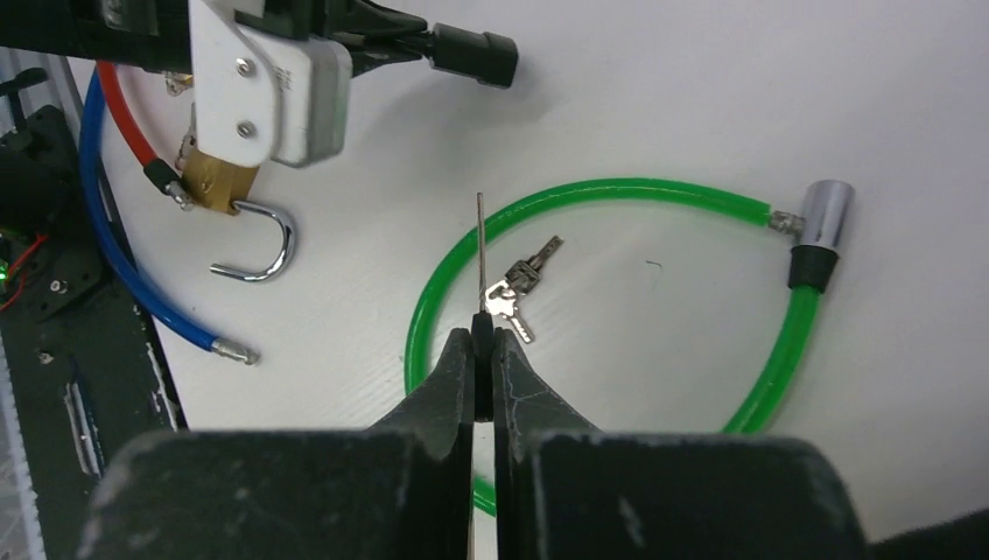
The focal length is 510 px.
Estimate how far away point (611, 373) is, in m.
0.273
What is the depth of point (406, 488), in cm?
3.7
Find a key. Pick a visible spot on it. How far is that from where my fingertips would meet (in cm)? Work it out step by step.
Where the fingertips would meet: at (486, 338), depth ~ 15.0 cm
Key: at (524, 273), depth ~ 29.7 cm
Forward = object depth - fingertip depth = 29.7 - 15.0 = 14.7 cm
Right of the fingertips ~ 2.1 cm
Down from the fingertips ~ -2.2 cm
Distance = sqrt(forward**2 + right**2 + down**2) = sqrt(14.7**2 + 2.1**2 + (-2.2)**2) = 15.0 cm
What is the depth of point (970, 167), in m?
0.256
